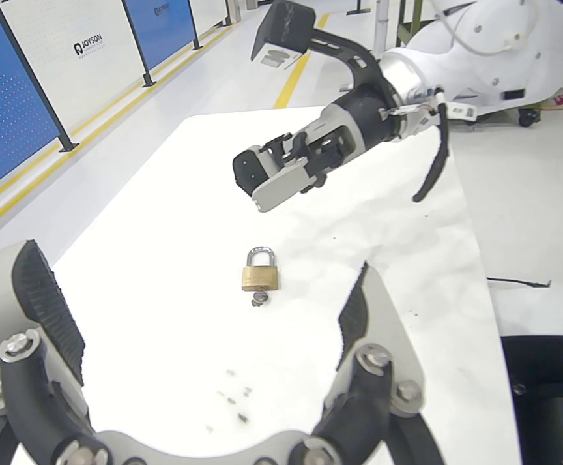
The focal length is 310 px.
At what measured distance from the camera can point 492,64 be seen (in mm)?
284

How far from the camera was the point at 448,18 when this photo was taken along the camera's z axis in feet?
0.97

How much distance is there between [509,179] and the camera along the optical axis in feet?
5.45

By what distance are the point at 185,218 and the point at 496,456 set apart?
0.46m

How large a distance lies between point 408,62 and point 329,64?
127.31 inches

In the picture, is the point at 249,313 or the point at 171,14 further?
the point at 171,14

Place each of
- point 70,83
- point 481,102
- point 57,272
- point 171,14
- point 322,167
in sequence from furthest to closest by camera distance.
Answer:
point 171,14
point 70,83
point 57,272
point 481,102
point 322,167

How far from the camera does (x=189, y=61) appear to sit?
3.78 m

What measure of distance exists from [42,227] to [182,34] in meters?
3.34

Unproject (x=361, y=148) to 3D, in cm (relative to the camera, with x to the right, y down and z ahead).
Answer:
(6.8, -7.3, 29.6)

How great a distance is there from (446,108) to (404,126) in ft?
0.10

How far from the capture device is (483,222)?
1.45m

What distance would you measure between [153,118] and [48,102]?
0.82 m

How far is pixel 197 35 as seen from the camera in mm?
4108

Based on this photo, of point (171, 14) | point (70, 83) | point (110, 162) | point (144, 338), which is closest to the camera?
point (144, 338)

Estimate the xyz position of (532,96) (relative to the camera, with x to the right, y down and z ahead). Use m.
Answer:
(0.210, -0.114, 0.303)

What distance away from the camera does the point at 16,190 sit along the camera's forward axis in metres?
1.85

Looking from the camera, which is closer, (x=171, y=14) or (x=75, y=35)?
(x=75, y=35)

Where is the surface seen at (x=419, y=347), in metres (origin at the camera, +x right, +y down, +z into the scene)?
(0.135, 0.114, 0.330)

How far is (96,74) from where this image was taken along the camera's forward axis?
2.55 metres

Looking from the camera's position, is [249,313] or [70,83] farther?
[70,83]

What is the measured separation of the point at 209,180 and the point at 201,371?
14.96 inches

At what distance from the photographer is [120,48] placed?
9.202 feet
